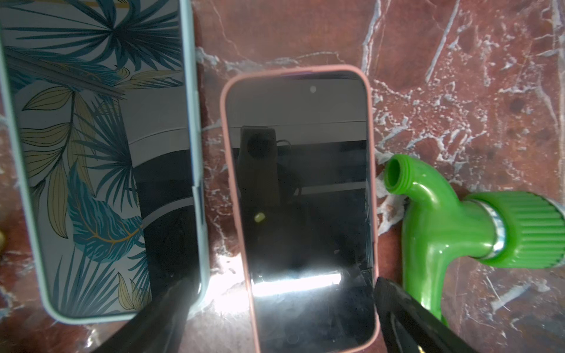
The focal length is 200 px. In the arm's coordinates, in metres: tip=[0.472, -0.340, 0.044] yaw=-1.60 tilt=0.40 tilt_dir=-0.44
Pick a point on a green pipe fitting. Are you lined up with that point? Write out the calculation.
Green pipe fitting: pixel (505, 228)
Going straight down, the gripper lands at: (278, 272)
Gap right in the image ≈ 0.107 m
Gap up in the image ≈ 0.025 m
Image right, in the arm's axes = (cos(yaw), sin(yaw)) = (cos(-1.60), sin(-1.60)) = (-0.029, -1.000)
Image up, in the arm's axes = (-sin(yaw), cos(yaw)) = (1.000, -0.029)
Move = gap right × image right + gap up × image up = 0.107 × (-0.029, -1.000) + 0.025 × (1.000, -0.029) = (0.022, -0.108) m
New position = tip + move = (0.472, -0.340) + (0.022, -0.108) = (0.494, -0.448) m
Length of the move = √(0.022² + (-0.108)²) = 0.110 m
Lined up (within 0.02 m)? 0.110 ≥ 0.02, so no
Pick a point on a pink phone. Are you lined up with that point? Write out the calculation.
Pink phone: pixel (297, 123)
Going straight down, the gripper lands at: (278, 272)
Gap right in the image ≈ 0.010 m
Gap up in the image ≈ 0.074 m
Image right, in the arm's axes = (cos(yaw), sin(yaw)) = (cos(-1.60), sin(-1.60)) = (-0.029, -1.000)
Image up, in the arm's axes = (-sin(yaw), cos(yaw)) = (1.000, -0.029)
Move = gap right × image right + gap up × image up = 0.010 × (-0.029, -1.000) + 0.074 × (1.000, -0.029) = (0.074, -0.012) m
New position = tip + move = (0.472, -0.340) + (0.074, -0.012) = (0.546, -0.352) m
Length of the move = √(0.074² + (-0.012)²) = 0.075 m
Lined up (within 0.02 m)? 0.075 ≥ 0.02, so no
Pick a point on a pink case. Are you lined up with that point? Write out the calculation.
Pink case: pixel (232, 172)
Going straight down, the gripper lands at: (278, 272)
Gap right in the image ≈ -0.023 m
Gap up in the image ≈ 0.051 m
Image right, in the arm's axes = (cos(yaw), sin(yaw)) = (cos(-1.60), sin(-1.60)) = (-0.029, -1.000)
Image up, in the arm's axes = (-sin(yaw), cos(yaw)) = (1.000, -0.029)
Move = gap right × image right + gap up × image up = -0.023 × (-0.029, -1.000) + 0.051 × (1.000, -0.029) = (0.052, 0.022) m
New position = tip + move = (0.472, -0.340) + (0.052, 0.022) = (0.524, -0.318) m
Length of the move = √(0.052² + 0.022²) = 0.056 m
Lined up (within 0.02 m)? 0.056 ≥ 0.02, so no
